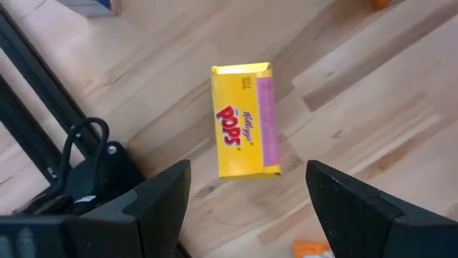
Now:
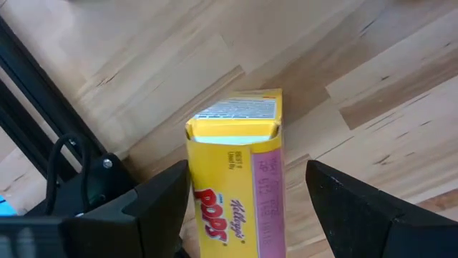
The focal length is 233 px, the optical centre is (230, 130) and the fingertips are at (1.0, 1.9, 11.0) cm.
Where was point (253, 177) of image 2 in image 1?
[258, 94]
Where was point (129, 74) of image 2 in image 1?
[134, 74]
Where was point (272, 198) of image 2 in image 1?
[269, 110]
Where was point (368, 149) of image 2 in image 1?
[326, 126]
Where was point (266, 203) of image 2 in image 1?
[266, 113]
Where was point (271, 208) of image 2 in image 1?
[270, 119]
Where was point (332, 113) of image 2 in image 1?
[297, 100]
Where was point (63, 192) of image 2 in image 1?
[74, 174]
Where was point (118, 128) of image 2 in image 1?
[121, 121]
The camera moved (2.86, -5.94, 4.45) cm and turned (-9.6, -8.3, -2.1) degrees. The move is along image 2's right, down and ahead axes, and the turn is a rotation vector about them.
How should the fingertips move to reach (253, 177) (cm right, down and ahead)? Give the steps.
In image 1: (258, 94)
Lens distortion: small
With the camera's turn undone = (258, 94) rotated by (9.6, 8.3, 2.1) degrees = (297, 53)
Shift in y = 53 - 177 = -124 px
Pixels from centre = 53 - 130 = -77 px
Depth = (focal length * move down - pixels from centre * move ahead) / shift = (233 * (-5.94) - (-77) * 4.45) / (-124) = (-1384.02 - (-342.65)) / (-124) = -1041.37 / (-124) = 8.4 cm
Right of the camera = (x - centre x) * depth / focal length = (253 - 230) * 8.4 / 233 = 0.8 cm
Down from the camera = (y - centre y) * depth / focal length = (177 - 130) * 8.4 / 233 = 1.7 cm
Offset = (right, down, depth) - fingertips = (0.8, 1.7, 8.4) - (1.0, 1.9, 11.0) = (-0.2, -0.2, -2.6) cm
Between the fingers? maybe
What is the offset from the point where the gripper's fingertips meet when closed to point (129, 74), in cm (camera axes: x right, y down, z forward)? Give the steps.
In image 1: (134, 74)
Lens distortion: small
With the camera's turn undone = (134, 74) rotated by (9.6, 8.3, 2.1) degrees = (170, 31)
Shift in y = 31 - 74 = -43 px
Pixels from centre = 31 - 130 = -99 px
Depth = (focal length * move down - pixels from centre * move ahead) / shift = (233 * (-5.94) - (-99) * 4.45) / (-43) = (-1384.02 - (-440.55)) / (-43) = -943.47 / (-43) = 21.9 cm
Right of the camera ≈ -9.6 cm
Down from the camera ≈ -5.4 cm
Offset = (right, down, depth) - fingertips = (-9.6, -5.4, 21.9) - (1.0, 1.9, 11.0) = (-10.6, -7.3, 10.9) cm
Between the fingers? no
